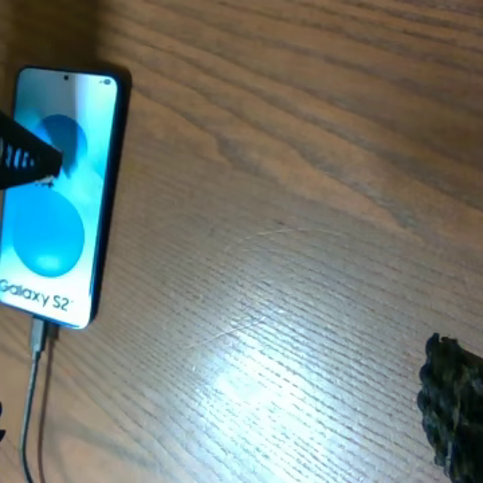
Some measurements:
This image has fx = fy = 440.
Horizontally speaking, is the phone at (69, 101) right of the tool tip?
no
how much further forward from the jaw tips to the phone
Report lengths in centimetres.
20.0
